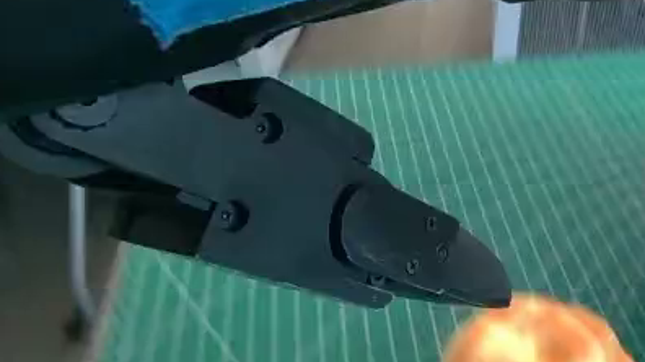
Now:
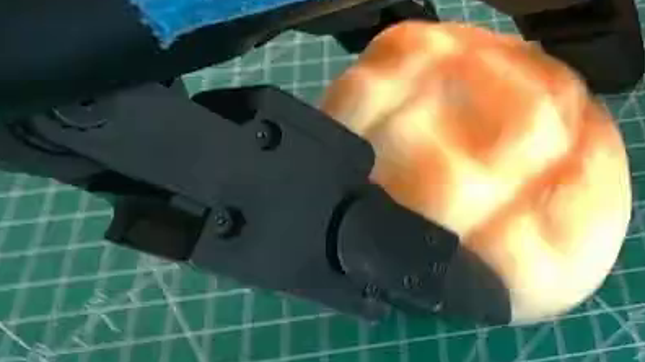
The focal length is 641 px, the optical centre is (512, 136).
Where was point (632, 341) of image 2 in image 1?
out of view
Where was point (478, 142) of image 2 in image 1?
out of view
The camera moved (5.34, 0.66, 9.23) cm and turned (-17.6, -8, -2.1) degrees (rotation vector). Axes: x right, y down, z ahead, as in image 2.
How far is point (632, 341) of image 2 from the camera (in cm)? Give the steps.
In image 1: out of view, so can't triangulate
Estimated depth ≈ 15.8 cm
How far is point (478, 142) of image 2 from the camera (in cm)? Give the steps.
In image 1: out of view, so can't triangulate
Estimated depth ≈ 13.6 cm
